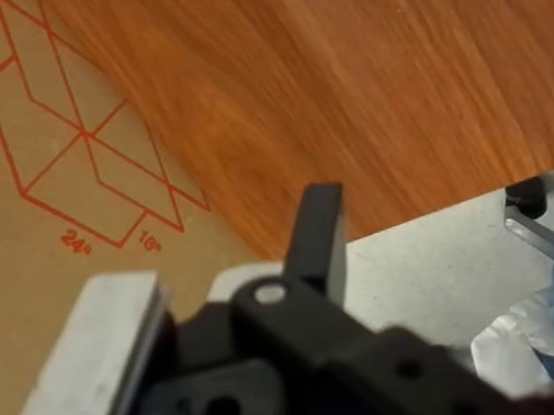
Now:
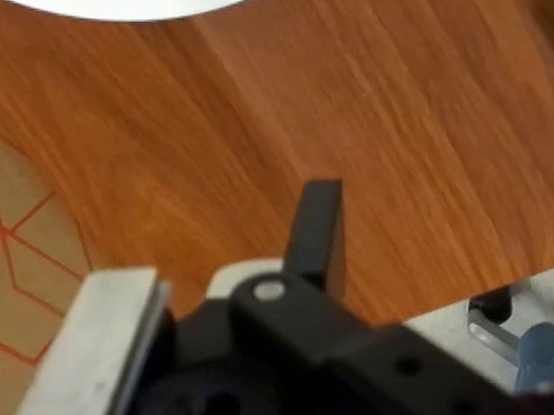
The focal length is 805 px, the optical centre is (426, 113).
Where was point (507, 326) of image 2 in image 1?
[543, 221]
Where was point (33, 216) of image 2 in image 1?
[110, 121]
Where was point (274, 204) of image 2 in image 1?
[321, 109]
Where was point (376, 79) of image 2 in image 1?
out of view
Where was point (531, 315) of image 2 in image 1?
out of view
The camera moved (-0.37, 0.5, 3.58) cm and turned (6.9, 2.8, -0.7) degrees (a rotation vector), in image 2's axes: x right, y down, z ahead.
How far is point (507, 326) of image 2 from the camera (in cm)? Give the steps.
Same point in image 1: (543, 221)
Lens distortion: small
Corrected for the turn = (543, 221) rotated by (-6.9, -2.8, 0.7) degrees = (503, 322)
Shift in x = 503 - 507 = -4 px, too small to triangulate
Estimated depth ≈ 131.5 cm
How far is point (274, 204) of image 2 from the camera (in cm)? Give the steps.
Same point in image 1: (321, 109)
Lens distortion: small
Corrected for the turn = (321, 109) rotated by (-6.9, -2.8, 0.7) degrees = (279, 205)
Shift in x = 279 - 274 = 5 px, too small to triangulate
Estimated depth ≈ 36.0 cm
